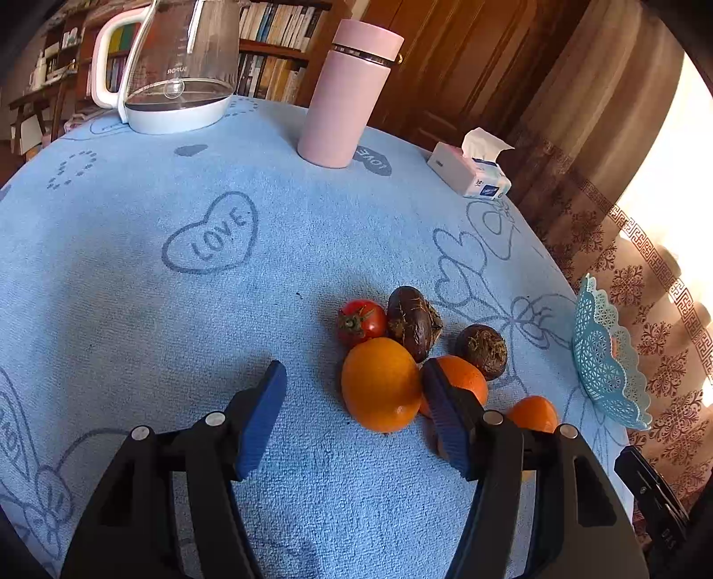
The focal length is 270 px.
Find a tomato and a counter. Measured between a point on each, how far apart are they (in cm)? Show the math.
Tomato: pixel (360, 321), depth ≈ 13.2 cm
Counter: pixel (178, 311), depth ≈ 11.8 cm
Difference across the image ≈ 9.2 cm
Depth difference = 13.2 - 11.8 = 1.4 cm
Distance = sqrt(difference across the image^2 + depth difference^2) = sqrt(9.2^2 + 1.4^2) = 9.3 cm
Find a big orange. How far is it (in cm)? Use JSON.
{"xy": [381, 385], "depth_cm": 10.6}
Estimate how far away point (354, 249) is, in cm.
19.6
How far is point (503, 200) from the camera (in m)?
0.44
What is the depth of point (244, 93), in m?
0.85
